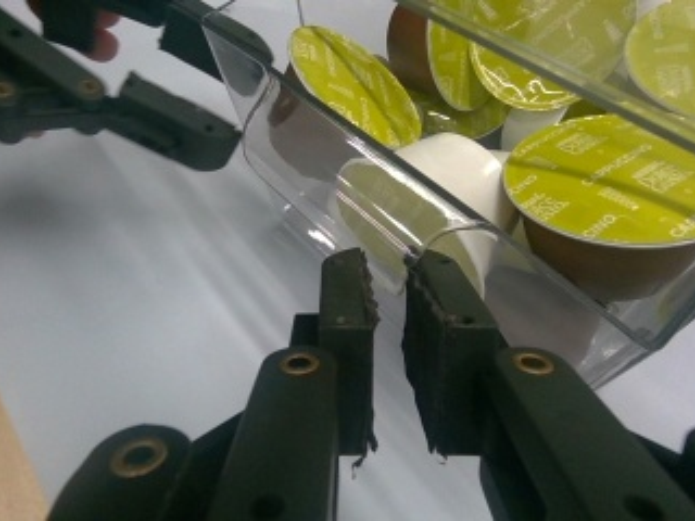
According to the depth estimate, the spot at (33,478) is 7 inches from the camera.
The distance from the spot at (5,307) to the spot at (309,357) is 8 inches.
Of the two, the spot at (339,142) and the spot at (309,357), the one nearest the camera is the spot at (309,357).
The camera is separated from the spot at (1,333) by 8 inches.
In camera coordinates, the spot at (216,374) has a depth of 8 inches.
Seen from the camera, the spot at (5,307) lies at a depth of 9 inches.
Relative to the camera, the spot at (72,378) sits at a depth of 8 inches.
